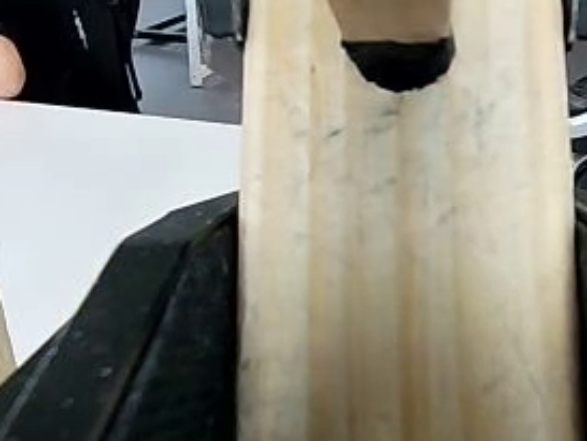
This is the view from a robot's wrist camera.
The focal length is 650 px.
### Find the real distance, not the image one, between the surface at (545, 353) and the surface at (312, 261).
1 inch

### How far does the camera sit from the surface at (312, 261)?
3 inches

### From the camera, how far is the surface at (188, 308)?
3 inches

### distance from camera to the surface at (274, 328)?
3 inches

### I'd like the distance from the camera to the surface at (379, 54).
3 inches

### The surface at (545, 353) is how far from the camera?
3 inches

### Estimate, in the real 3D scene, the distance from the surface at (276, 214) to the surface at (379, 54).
1 inch

